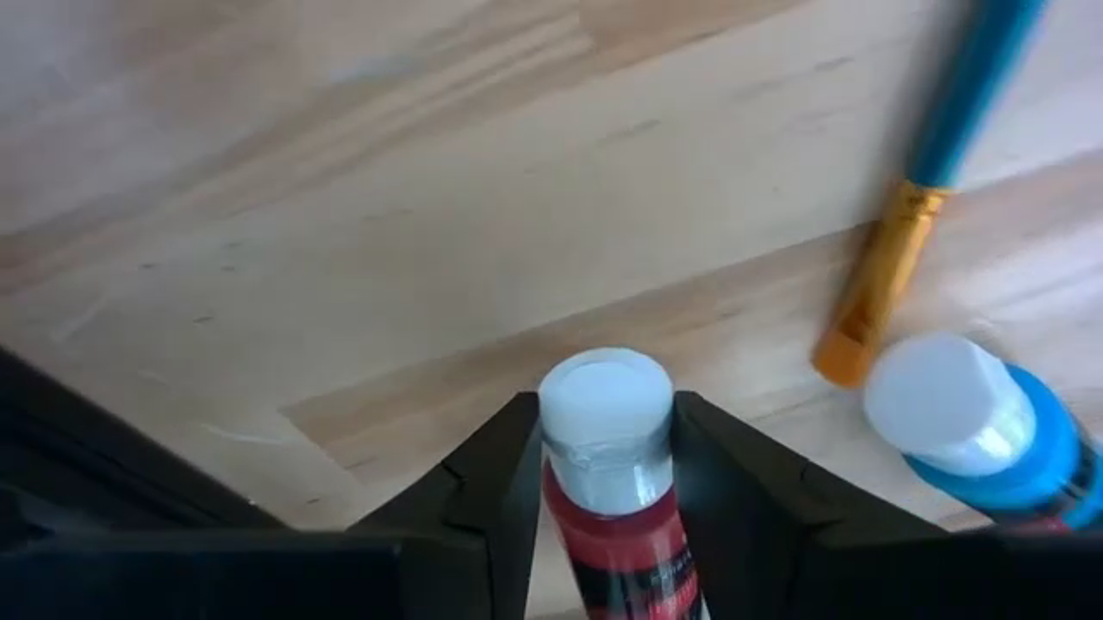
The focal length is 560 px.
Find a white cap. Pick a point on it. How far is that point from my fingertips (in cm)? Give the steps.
Where the fingertips would meet: at (608, 412), depth ≈ 11.0 cm
White cap: at (948, 403), depth ≈ 11.5 cm
Ahead = object depth − fingertip depth = 11.5 − 11.0 = 0.5 cm
Right of the fingertips ≈ 7.1 cm
Down from the fingertips ≈ -0.1 cm
Total distance = √(ahead² + right² + down²) = √(0.5² + 7.1² + (-0.1)²) = 7.1 cm
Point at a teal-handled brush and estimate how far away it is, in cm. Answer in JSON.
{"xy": [848, 347], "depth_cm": 12.2}
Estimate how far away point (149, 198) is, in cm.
8.2
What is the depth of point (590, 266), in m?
0.10
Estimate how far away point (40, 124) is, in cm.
7.3
